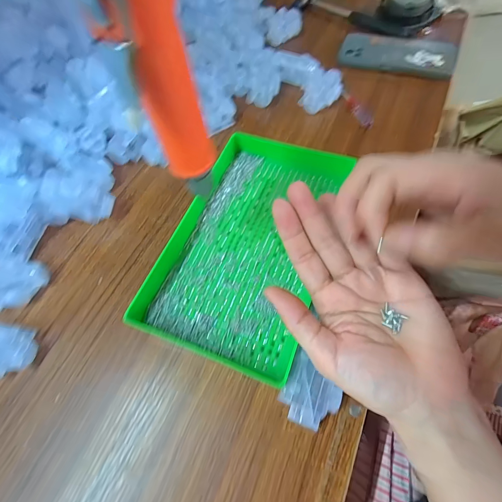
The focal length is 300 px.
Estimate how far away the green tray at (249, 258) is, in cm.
31.0
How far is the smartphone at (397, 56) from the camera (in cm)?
46.0
